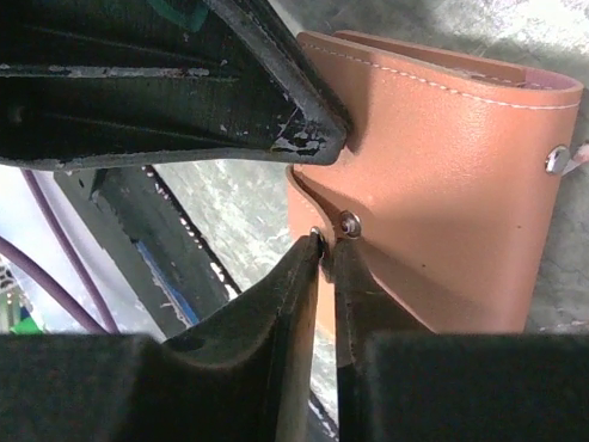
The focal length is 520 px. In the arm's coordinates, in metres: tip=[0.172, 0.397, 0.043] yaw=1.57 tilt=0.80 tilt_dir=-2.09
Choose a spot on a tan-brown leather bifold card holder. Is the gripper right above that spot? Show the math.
Tan-brown leather bifold card holder: pixel (435, 190)
Spot straight below the gripper: (385, 208)
Gap right in the image ~ 0.029 m
Gap up in the image ~ 0.026 m
Image right, in the arm's axes = (cos(yaw), sin(yaw)) = (cos(1.57), sin(1.57)) = (0.001, 1.000)
Image up, in the arm's axes = (-sin(yaw), cos(yaw)) = (-1.000, 0.001)
Move = gap right * image right + gap up * image up = 0.029 * (0.001, 1.000) + 0.026 * (-1.000, 0.001) = (-0.026, 0.029) m
Target = tip + move = (0.172, 0.397) + (-0.026, 0.029) = (0.146, 0.426) m
Length of the move = sqrt((-0.026)**2 + 0.029**2) = 0.039 m
Lined up (within 0.02 m)? 0.039 >= 0.02, so no
